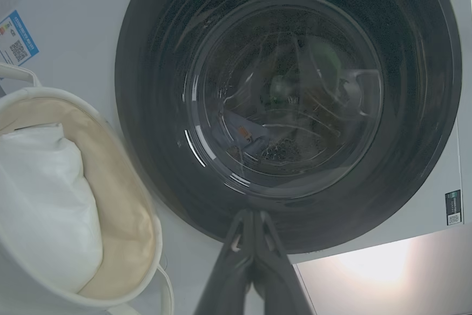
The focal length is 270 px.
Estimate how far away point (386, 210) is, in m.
0.406
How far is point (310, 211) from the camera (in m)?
0.446
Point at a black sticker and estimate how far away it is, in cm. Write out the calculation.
Position in the image: (452, 207)
Opposite edges: (452, 191), (454, 224)
Span in pixels = √((454 - 452)² + (224 - 191)²) = 33 px
Real span ≈ 5.7 cm
Depth = focal length × real span / span in pixels = 270 × 5.7 / 33 = 46.6 cm
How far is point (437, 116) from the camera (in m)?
0.352
